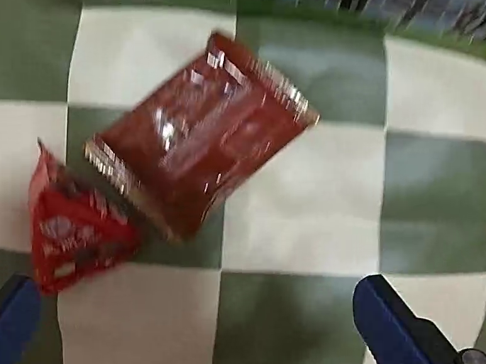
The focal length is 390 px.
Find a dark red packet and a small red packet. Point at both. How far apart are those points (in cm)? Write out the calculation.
Dark red packet: at (228, 111), depth: about 16.9 cm
Small red packet: at (82, 236), depth: about 15.3 cm
Difference across the image: about 8.1 cm
Depth difference = 16.9 - 15.3 = 1.6 cm
Straight-line distance = sqrt(difference across the image^2 + depth difference^2) = sqrt(8.1^2 + 1.6^2) = 8.3 cm
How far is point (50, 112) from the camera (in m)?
0.176
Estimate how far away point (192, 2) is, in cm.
17.0
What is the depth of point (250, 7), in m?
0.169
